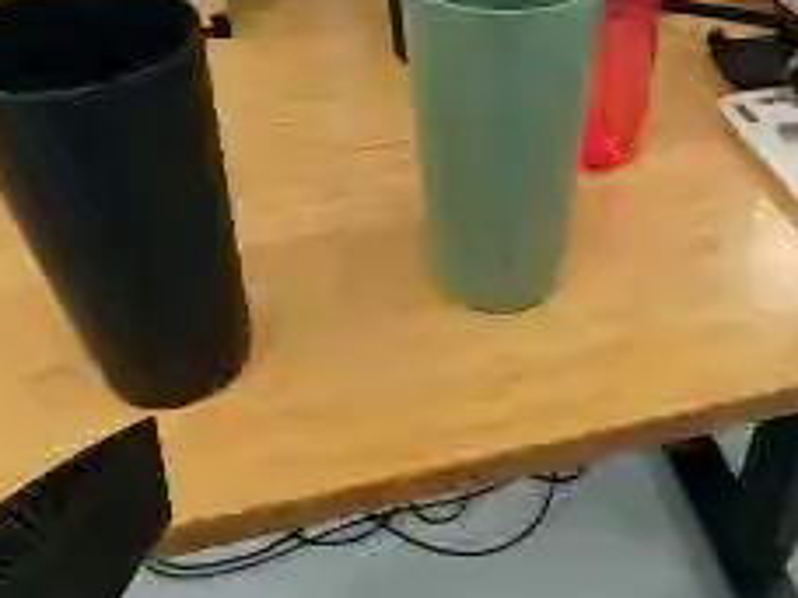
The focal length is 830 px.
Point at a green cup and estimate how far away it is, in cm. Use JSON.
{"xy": [502, 229], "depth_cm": 38.5}
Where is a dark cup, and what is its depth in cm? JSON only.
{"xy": [82, 96], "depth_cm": 26.6}
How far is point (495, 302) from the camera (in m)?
0.420
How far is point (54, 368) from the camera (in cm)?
39.5
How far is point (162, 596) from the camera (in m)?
1.023
